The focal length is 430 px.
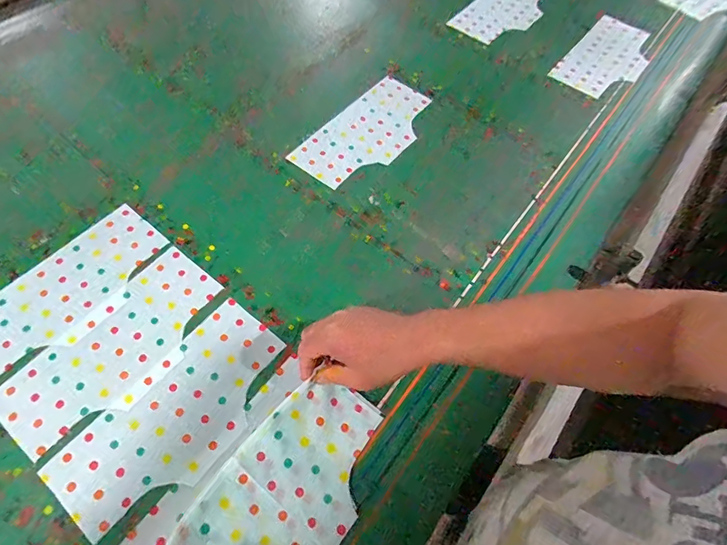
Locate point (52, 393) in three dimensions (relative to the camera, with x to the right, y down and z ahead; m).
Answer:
(-0.375, 0.146, 0.478)

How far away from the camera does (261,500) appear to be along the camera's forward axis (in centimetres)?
44.0

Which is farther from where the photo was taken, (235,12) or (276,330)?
(235,12)

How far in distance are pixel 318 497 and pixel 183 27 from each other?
978mm

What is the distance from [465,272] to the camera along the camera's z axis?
2.108ft

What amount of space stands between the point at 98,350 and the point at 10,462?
146mm

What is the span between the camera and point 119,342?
52.0cm

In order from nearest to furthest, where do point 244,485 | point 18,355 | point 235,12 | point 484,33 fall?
point 244,485
point 18,355
point 235,12
point 484,33

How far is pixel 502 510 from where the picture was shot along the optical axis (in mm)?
385

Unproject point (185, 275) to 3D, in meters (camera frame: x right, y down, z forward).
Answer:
(-0.251, 0.005, 0.578)

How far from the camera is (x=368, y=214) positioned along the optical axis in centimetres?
67.0

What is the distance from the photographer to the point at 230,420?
49.2 centimetres

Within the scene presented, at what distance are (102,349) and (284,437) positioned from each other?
0.26m

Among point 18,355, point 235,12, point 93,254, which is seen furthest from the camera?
point 235,12

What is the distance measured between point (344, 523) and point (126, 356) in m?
0.33

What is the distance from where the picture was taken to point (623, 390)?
430mm

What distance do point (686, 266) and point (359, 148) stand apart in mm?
496

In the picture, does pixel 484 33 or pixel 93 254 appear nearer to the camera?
pixel 93 254

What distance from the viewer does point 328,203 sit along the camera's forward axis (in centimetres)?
67.0

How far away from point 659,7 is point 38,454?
1.49 metres

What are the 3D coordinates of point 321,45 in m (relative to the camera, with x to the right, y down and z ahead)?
(-0.099, -0.515, 0.968)

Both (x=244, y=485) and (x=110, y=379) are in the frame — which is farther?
(x=110, y=379)

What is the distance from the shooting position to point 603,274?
0.67 m
